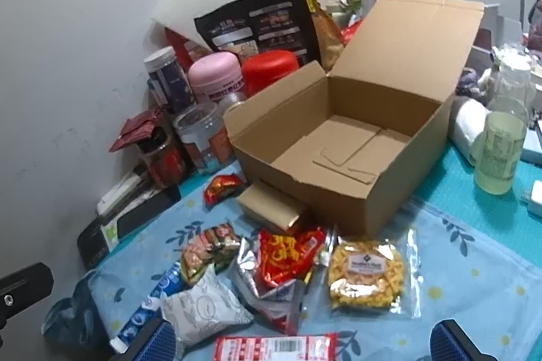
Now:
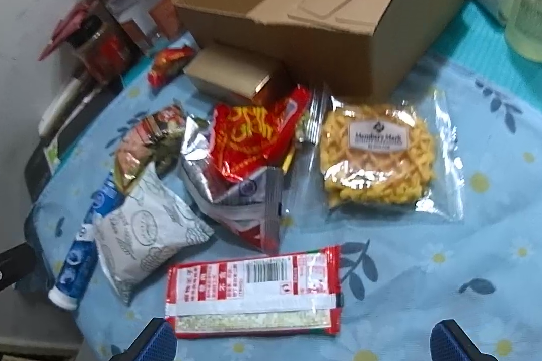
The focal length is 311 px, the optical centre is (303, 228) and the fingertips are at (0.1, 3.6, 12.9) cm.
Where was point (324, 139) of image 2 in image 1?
[332, 264]
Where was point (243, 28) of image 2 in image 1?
[283, 180]
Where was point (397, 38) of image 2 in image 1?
[387, 192]
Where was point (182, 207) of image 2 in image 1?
[232, 298]
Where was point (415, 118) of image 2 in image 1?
[393, 250]
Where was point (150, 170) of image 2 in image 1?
[210, 269]
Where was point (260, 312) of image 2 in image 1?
out of view
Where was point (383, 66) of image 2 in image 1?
[374, 216]
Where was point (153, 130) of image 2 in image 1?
[214, 241]
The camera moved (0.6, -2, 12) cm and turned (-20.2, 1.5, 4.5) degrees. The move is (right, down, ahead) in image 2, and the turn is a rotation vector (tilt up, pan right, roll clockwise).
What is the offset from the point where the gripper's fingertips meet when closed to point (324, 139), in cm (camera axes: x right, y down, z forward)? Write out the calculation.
Same point in image 1: (332, 264)
Lens distortion: too large to triangulate
Depth by eye ≈ 21.0 cm
Right of the camera ≈ 1.5 cm
Down from the camera ≈ -6.2 cm
Offset = (right, down, depth) - fingertips = (1.5, -6.2, 21.0) - (0.1, 3.6, 12.9) = (1.4, -9.8, 8.1) cm
Between the fingers? no
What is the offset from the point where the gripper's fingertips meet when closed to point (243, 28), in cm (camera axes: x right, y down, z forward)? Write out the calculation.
Same point in image 1: (283, 180)
Lens distortion: too large to triangulate
Depth by eye ≈ 21.2 cm
Right of the camera ≈ -4.9 cm
Down from the camera ≈ -16.3 cm
Offset = (right, down, depth) - fingertips = (-4.9, -16.3, 21.2) - (0.1, 3.6, 12.9) = (-5.0, -19.9, 8.3) cm
Between the fingers? no
